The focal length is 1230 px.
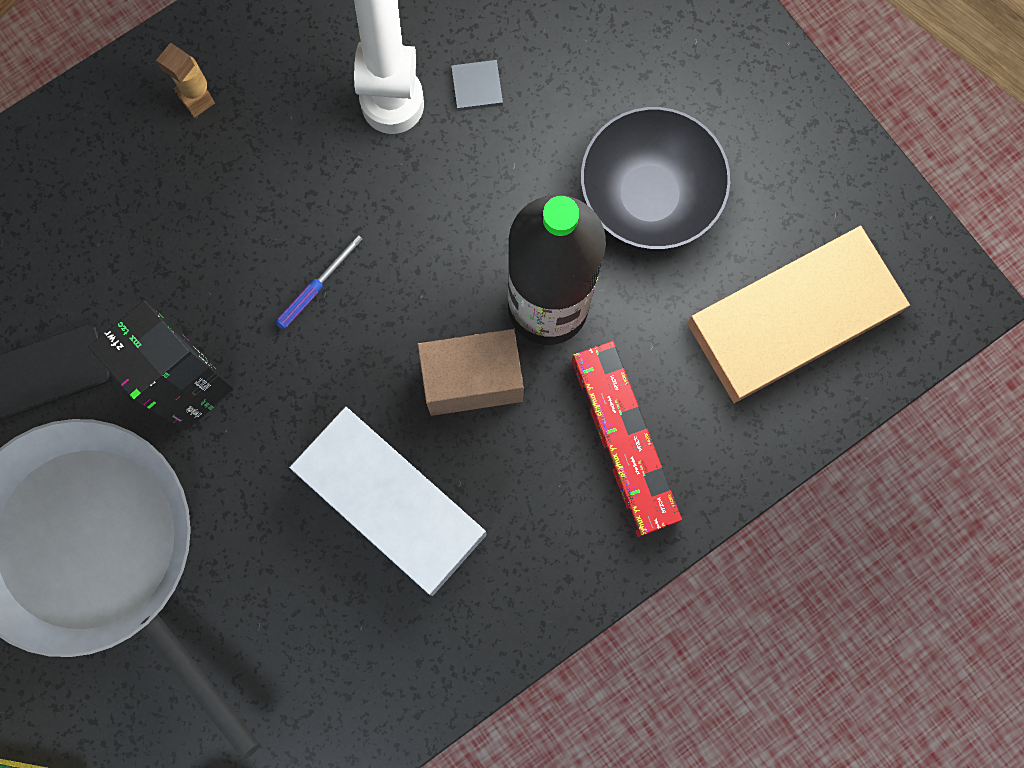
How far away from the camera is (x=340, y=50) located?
1.40m

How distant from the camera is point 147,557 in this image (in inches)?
50.53

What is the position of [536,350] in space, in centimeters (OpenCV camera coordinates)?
(2.6, -3.6, 133.2)

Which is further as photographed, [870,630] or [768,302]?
[870,630]

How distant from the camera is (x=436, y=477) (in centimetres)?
130.5

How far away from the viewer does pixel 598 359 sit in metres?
1.29

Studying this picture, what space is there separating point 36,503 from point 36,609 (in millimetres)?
110

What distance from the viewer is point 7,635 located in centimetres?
123.1

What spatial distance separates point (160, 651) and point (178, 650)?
19mm

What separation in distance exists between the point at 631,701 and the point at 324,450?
2.964 feet

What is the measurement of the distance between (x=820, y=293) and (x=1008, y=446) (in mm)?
888

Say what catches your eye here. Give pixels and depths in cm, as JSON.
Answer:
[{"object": "bottle", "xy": [553, 267], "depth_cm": 108.4}, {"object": "cube", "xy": [175, 62], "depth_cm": 128.7}]

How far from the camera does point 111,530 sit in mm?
1289

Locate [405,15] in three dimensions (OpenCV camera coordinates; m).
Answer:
(-0.121, -0.420, 1.404)

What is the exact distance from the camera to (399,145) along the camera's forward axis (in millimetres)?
1375

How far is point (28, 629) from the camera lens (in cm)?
125.1

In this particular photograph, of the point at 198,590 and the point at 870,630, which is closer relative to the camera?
the point at 198,590

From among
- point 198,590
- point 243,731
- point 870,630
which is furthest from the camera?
point 870,630
